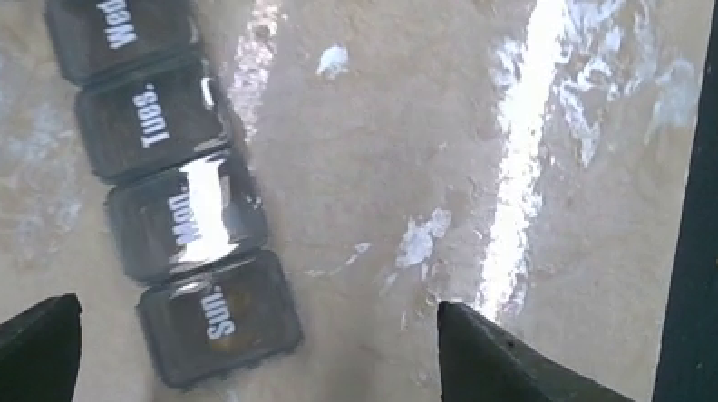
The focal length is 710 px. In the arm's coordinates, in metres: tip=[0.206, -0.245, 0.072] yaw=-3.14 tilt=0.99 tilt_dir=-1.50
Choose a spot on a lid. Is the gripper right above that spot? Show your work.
Lid: pixel (225, 317)
Spot straight below the gripper: (275, 319)
Error right in the picture ≈ -0.012 m
Error up in the picture ≈ 0.000 m
Picture right, in the arm's axes = (cos(yaw), sin(yaw)) = (cos(-3.14), sin(-3.14)) = (-1.000, -0.002)
Picture up, in the arm's axes = (-sin(yaw), cos(yaw)) = (0.002, -1.000)
Move = error right * picture right + error up * picture up = -0.012 * (-1.000, -0.002) + 0.000 * (0.002, -1.000) = (0.012, 0.000) m
New position = tip + move = (0.206, -0.245) + (0.012, 0.000) = (0.218, -0.245) m
Length of the move = sqrt(0.012^2 + 0.000^2) = 0.012 m
Lined up (within 0.02 m)? 0.012 < 0.02, so yes
